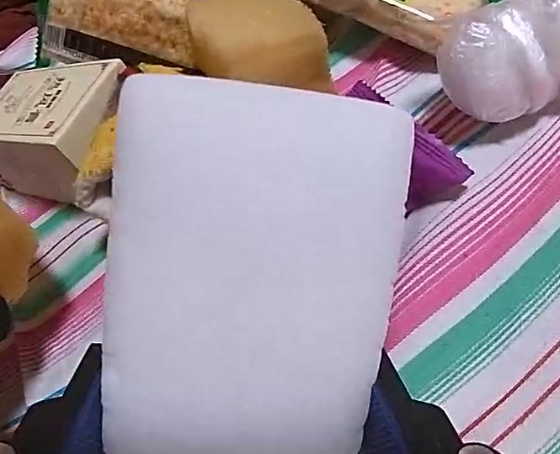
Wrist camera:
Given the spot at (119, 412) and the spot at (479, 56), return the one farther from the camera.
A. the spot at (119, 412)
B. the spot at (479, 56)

B. the spot at (479, 56)

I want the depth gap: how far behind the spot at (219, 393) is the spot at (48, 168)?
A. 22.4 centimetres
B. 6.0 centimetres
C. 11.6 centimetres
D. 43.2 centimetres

C. 11.6 centimetres

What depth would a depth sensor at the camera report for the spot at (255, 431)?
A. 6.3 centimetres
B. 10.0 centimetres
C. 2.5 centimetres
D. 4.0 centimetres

B. 10.0 centimetres

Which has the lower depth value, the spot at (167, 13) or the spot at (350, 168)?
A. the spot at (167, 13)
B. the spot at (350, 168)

B. the spot at (350, 168)

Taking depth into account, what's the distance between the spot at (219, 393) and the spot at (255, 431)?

1.1 centimetres

